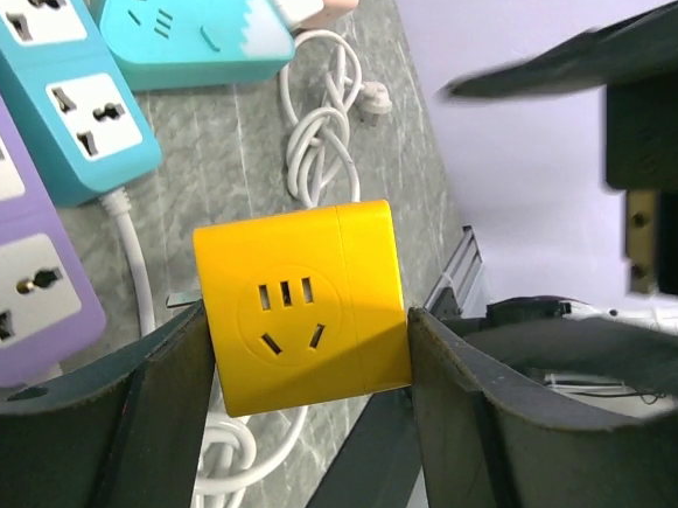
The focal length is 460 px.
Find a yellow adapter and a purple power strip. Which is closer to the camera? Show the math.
Yellow adapter: at (303, 300), depth ~ 13.3 cm
Purple power strip: at (30, 306), depth ~ 16.9 cm
Comparison: 13.3 < 16.9
Closer: yellow adapter
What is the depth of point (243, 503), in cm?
27.8
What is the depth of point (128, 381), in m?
0.08
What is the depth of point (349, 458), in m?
0.37
